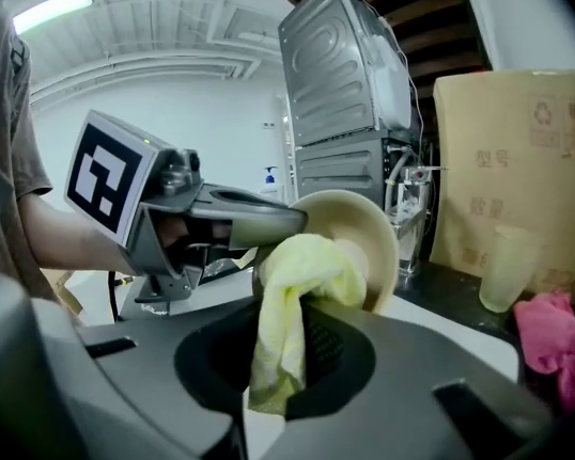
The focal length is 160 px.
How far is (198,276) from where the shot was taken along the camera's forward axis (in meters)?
0.13

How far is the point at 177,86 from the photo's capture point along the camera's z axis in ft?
4.26

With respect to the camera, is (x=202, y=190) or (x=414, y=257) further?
(x=414, y=257)

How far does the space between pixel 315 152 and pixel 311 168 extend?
8.6 cm

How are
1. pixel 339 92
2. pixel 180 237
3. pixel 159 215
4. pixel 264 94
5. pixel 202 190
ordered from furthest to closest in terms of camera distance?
1. pixel 264 94
2. pixel 339 92
3. pixel 202 190
4. pixel 180 237
5. pixel 159 215

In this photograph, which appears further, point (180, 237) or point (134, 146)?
point (180, 237)

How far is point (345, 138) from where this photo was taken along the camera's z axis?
56.1 cm

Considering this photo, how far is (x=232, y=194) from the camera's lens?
15.6 centimetres

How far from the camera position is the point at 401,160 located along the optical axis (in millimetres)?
493

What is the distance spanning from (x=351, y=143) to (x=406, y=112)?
0.29 m

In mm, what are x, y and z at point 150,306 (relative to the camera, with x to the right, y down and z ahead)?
(-211, 126, 192)

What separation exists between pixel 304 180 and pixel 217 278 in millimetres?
697

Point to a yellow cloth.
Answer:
[294, 302]

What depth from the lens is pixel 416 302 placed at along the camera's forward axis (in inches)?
7.46

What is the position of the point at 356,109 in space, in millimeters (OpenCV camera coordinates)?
(261, -438, 477)

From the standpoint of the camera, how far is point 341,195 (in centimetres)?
12.8

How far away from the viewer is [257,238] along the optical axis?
0.12 metres
